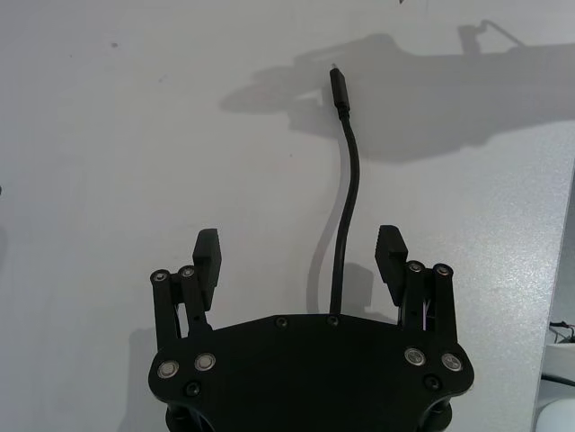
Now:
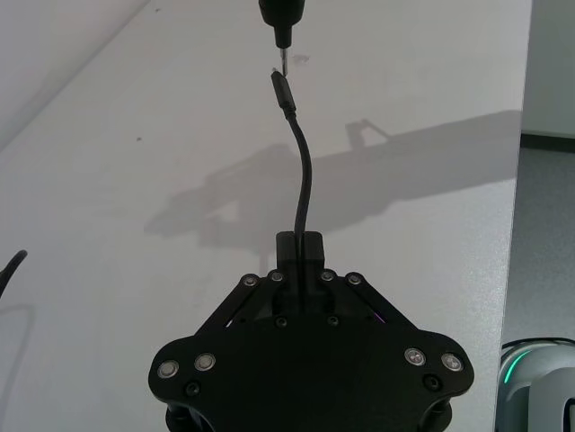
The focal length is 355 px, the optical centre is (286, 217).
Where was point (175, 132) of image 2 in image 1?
[169, 47]
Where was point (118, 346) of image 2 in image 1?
[85, 291]
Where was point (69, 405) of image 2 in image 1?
[23, 353]
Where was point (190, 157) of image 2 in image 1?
[185, 78]
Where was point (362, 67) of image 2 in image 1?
out of view
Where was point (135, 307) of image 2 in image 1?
[108, 247]
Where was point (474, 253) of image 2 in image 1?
[516, 227]
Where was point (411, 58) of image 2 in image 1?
out of view
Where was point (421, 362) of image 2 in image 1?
on the gripper
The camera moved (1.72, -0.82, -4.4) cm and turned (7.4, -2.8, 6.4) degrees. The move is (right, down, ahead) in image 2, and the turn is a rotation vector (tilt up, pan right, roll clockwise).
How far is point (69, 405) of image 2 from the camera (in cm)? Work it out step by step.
Same point in image 1: (23, 353)
Lens distortion: small
Without the rotation = (23, 353) rotated by (-7.4, 2.8, -6.4) degrees = (53, 432)
Parallax in y = 432 - 405 = 27 px
Pixels from centre = 432 - 217 = 215 px
Depth = (focal length × move down - pixels from centre × move ahead) / parallax = (355 × (-0.82) - 215 × (-4.4)) / 27 = (-291.1 - (-946)) / 27 = 654.9 / 27 = 24.3 cm
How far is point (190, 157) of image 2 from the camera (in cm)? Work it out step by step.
Same point in image 1: (185, 78)
Lens distortion: small
Without the rotation = (185, 78) rotated by (-7.4, 2.8, -6.4) degrees = (195, 140)
Parallax in y = 140 - 157 = -17 px
Pixels from centre = 140 - 217 = -77 px
Depth = (focal length × move down - pixels from centre × move ahead) / parallax = (355 × (-0.82) - (-77) × (-4.4)) / (-17) = (-291.1 - 338.8) / (-17) = -629.9 / (-17) = 37.1 cm
